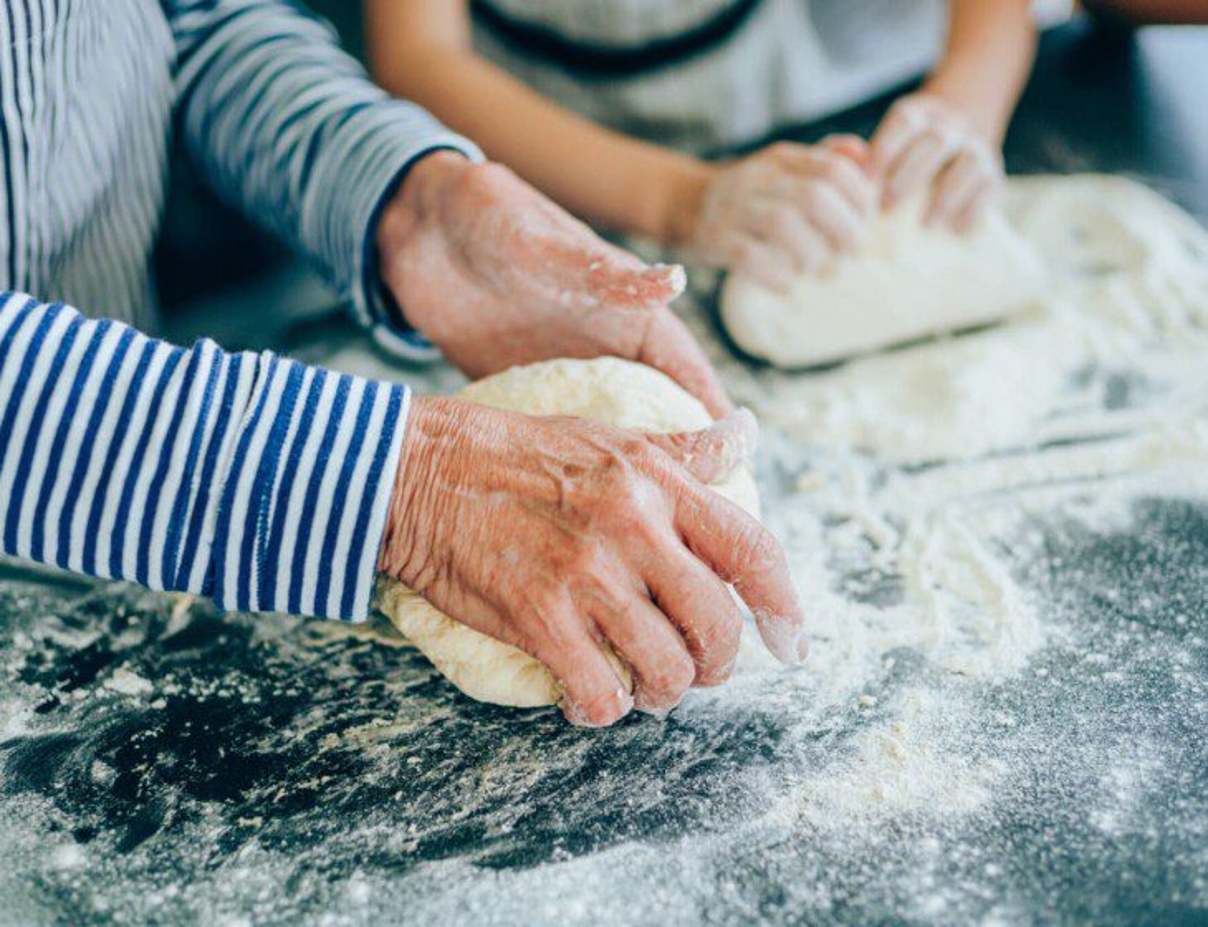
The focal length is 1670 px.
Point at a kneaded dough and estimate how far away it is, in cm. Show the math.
Location: (550, 398)
Edge pixels: (450, 679), (636, 365)
Size in the image = √((636 − 450)² + (679 − 365)²) = 365 px
Actual size ≈ 14.5 cm
Distance = focal length × actual size / size in the image = 1670 × 14.5 / 365 = 66.3 cm
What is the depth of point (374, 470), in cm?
57.6
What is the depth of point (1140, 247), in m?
0.87
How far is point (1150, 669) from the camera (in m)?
0.64
